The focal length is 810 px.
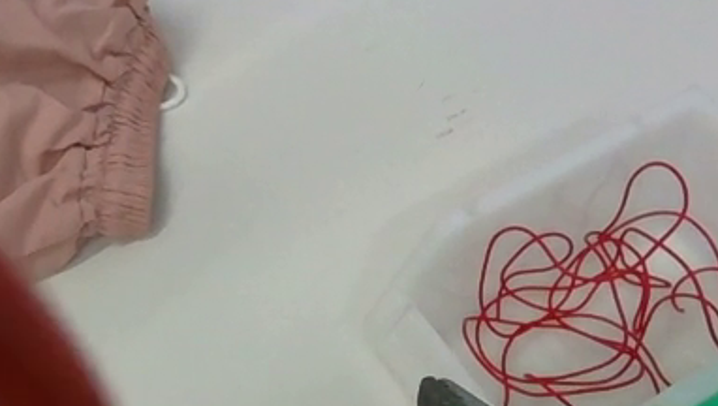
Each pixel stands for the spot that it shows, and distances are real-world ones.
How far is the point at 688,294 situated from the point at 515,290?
0.262 ft

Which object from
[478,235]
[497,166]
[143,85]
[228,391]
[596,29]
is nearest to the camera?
[478,235]

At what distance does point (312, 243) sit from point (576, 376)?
0.155 metres

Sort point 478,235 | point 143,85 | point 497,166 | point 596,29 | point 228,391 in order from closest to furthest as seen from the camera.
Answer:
point 478,235, point 228,391, point 497,166, point 143,85, point 596,29

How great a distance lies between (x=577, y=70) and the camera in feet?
1.731

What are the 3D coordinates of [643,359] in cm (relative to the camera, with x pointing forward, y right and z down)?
(39.5, 13.2, 7.5)

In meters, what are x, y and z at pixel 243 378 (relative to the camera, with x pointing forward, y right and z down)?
(0.404, -0.059, 0.089)

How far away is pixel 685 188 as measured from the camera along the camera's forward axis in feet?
1.306

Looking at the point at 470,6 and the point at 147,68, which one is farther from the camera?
the point at 470,6

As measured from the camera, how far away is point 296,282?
1.442ft

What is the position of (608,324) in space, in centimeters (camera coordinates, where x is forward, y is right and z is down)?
(40.8, 11.9, 6.0)

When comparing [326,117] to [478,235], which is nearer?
[478,235]

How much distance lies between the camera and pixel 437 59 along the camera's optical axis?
21.37 inches

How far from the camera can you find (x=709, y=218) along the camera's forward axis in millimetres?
412

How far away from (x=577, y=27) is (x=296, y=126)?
0.625 ft

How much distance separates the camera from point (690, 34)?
0.540 metres

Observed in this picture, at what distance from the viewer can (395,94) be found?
0.525 metres

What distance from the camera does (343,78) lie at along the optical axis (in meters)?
0.537

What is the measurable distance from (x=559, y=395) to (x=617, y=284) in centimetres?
6.7

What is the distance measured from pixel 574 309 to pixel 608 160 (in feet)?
0.249

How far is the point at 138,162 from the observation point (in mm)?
476

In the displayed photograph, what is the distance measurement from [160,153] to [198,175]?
0.109ft

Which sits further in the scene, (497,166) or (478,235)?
(497,166)
